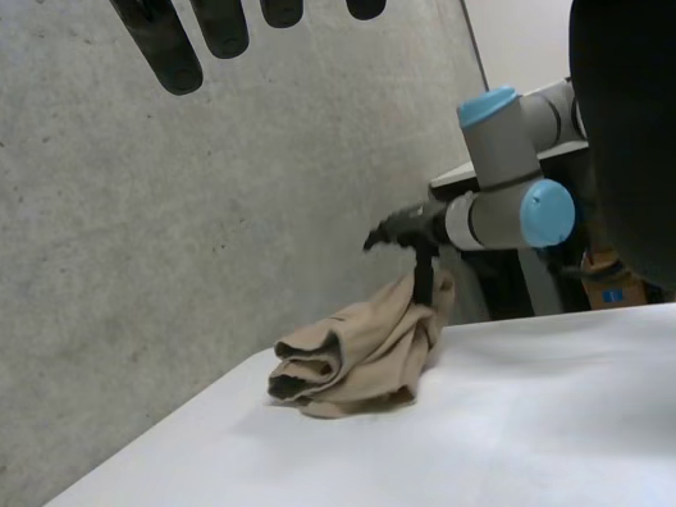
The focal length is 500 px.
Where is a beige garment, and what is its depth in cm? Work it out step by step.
Location: (365, 352)
Endpoints: (286, 404), (450, 309)
Span in pixels = √((450 - 286)² + (404 - 309)²) = 190 px
Actual span ≈ 24.8 cm
Depth = focal length × actual span / span in pixels = 500 × 24.8 / 190 = 65.3 cm
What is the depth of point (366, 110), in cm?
152.3
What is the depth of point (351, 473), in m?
0.47
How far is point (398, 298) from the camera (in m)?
0.65
